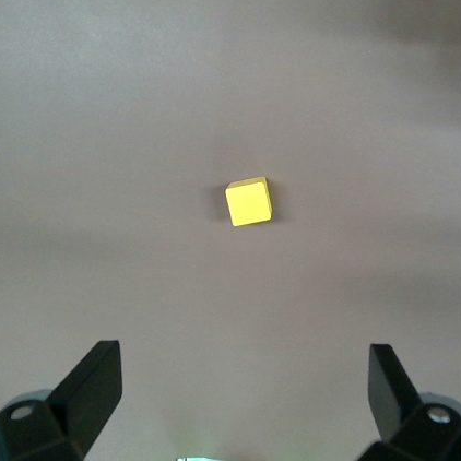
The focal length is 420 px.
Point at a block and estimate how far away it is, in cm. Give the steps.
Location: (248, 203)
Edge pixels: (227, 205), (269, 198)
Apparent size = sqrt((269 - 227)**2 + (205 - 198)**2) = 43 px
Actual size ~ 5.3 cm
Distance from the camera = focal length * actual size / apparent size = 420 * 5.3 / 43 = 51.8 cm
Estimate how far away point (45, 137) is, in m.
0.562
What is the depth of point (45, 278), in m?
0.606
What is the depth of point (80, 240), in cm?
59.3
